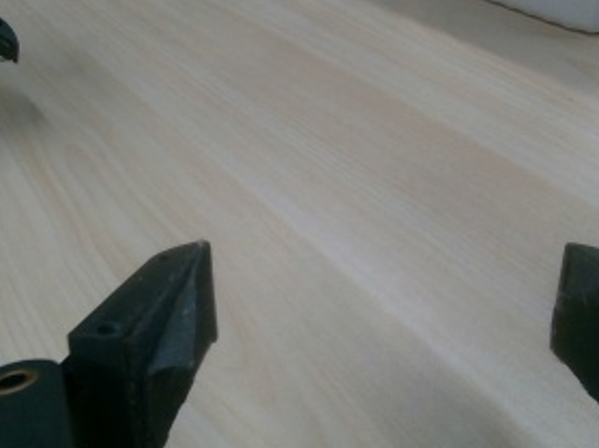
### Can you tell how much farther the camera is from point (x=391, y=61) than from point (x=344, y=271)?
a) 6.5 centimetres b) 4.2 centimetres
a) 6.5 centimetres

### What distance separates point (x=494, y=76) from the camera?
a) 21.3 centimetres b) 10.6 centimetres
a) 21.3 centimetres

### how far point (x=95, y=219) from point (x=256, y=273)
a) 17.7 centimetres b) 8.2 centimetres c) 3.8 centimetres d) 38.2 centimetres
b) 8.2 centimetres

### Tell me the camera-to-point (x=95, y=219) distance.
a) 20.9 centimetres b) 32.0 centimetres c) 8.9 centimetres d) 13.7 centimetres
a) 20.9 centimetres

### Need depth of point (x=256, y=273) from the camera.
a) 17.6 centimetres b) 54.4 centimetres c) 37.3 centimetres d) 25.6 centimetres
a) 17.6 centimetres

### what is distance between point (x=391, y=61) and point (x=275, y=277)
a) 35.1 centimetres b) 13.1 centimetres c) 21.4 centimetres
b) 13.1 centimetres

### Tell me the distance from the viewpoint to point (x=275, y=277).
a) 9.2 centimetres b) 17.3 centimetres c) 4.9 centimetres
b) 17.3 centimetres

